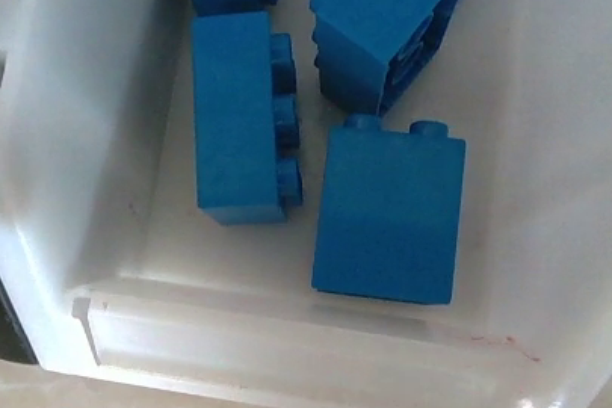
**Give the 3D distance separating the white bin located at <571, 67> and the blue brick located at <393, 183>.**
45 millimetres

**In the real world, how wide is the blue brick located at <393, 183>?**
31 millimetres

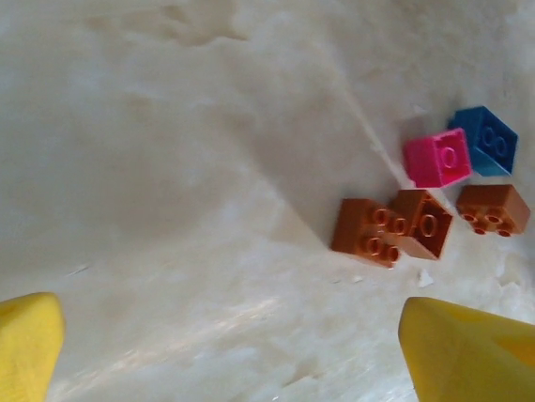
**Give the 3D distance separating the blue lego located at <492, 141> and the orange-brown lego located at <496, 208>.**
48 millimetres

**In the real world, how wide is the magenta-pink lego located at <437, 162>?**
38 millimetres

